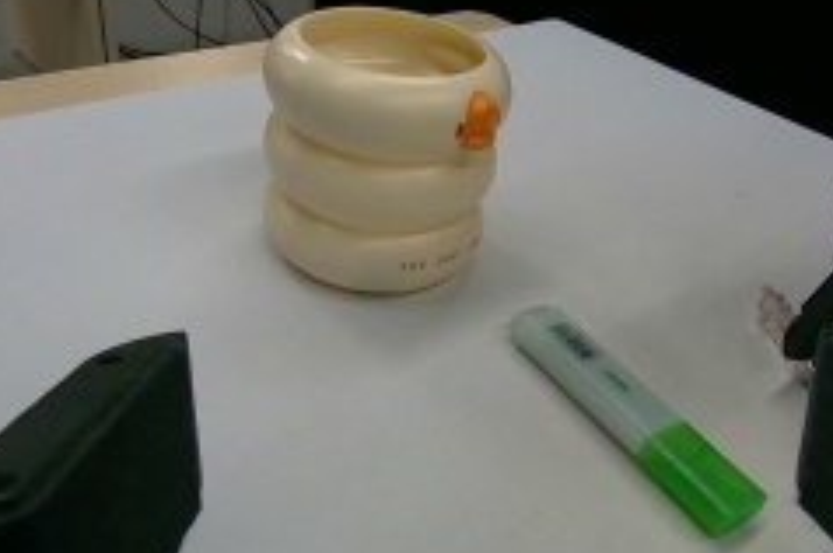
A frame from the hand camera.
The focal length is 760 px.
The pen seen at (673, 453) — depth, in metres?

Maybe 0.268 metres.

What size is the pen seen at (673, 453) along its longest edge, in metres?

Somewhere around 0.117 metres.

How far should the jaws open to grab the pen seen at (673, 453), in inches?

Around 0.9 inches across.

